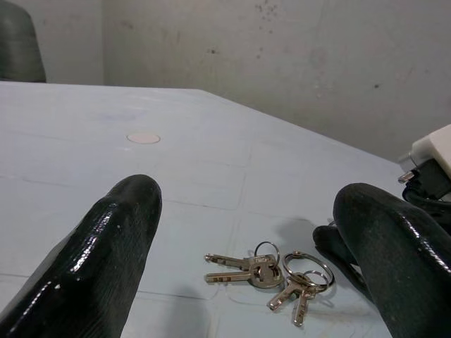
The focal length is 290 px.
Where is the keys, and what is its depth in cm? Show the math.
Pixel: (271, 271)
Edges: (205, 276), (278, 263)
Size in pixels = sqrt((278 - 205)^2 + (276 - 263)^2) = 74 px
Physical size ≈ 5.7 cm
Depth = focal length * physical size / size in pixels = 290 * 5.7 / 74 = 22.3 cm
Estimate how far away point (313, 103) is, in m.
0.819
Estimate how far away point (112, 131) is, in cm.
43.9
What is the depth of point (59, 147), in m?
0.354
